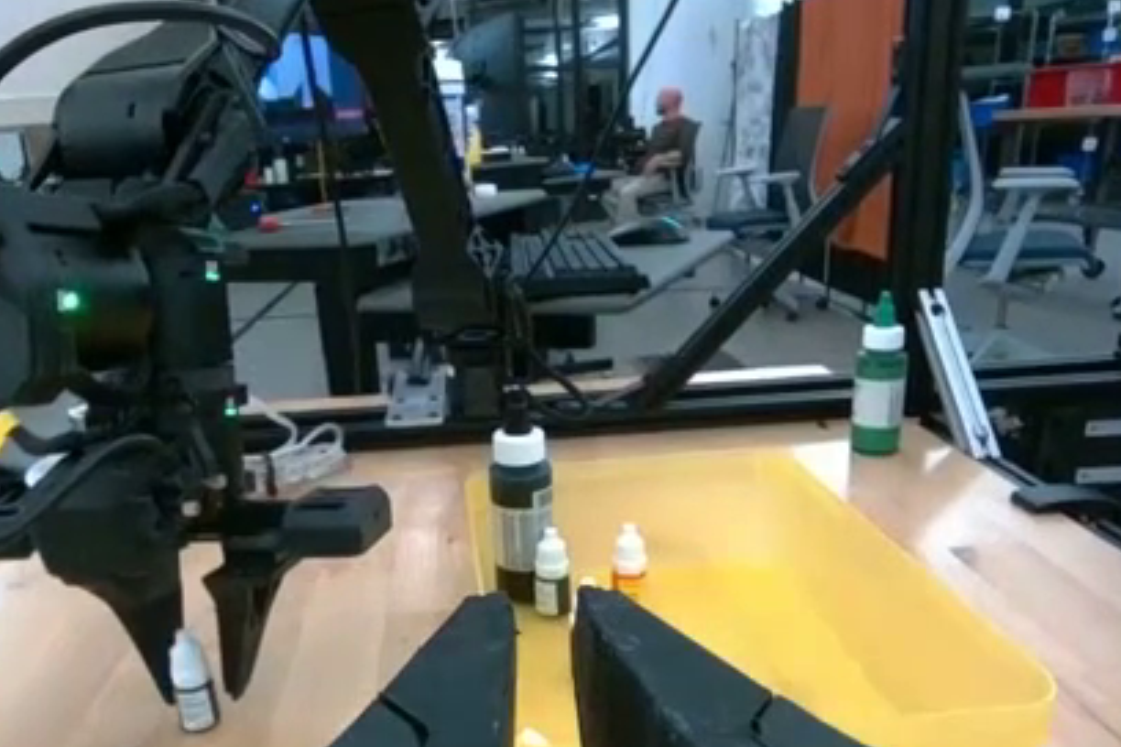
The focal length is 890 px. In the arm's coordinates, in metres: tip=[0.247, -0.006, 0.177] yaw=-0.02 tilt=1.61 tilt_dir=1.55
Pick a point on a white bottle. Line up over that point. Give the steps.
White bottle: at (196, 693)
Spot straight below the gripper: below the image
Gap right in the image ≈ -0.138 m
Gap up in the image ≈ 0.251 m
Image right, in the arm's axes = (cos(yaw), sin(yaw)) = (cos(-0.02), sin(-0.02)) = (1.000, -0.020)
Image up, in the arm's axes = (-sin(yaw), cos(yaw)) = (0.020, 1.000)
Move = gap right × image right + gap up × image up = -0.138 × (1.000, -0.020) + 0.251 × (0.020, 1.000) = (-0.133, 0.254) m
Target = tip + move = (0.247, -0.006) + (-0.133, 0.254) = (0.114, 0.248) m
Distance to move = √((-0.133)² + 0.254²) = 0.287 m
Lined up before the move (within 0.02 m)? 0.287 ≥ 0.02, so no
